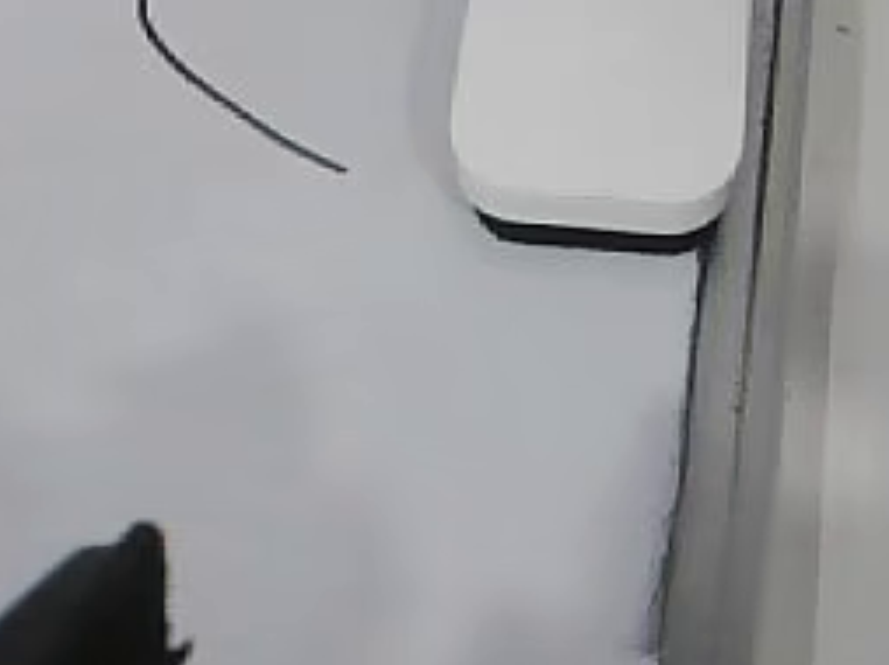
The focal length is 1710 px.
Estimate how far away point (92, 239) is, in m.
0.377
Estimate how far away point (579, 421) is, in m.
0.353
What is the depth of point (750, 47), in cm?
38.3
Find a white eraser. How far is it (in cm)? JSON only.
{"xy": [603, 47], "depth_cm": 38.2}
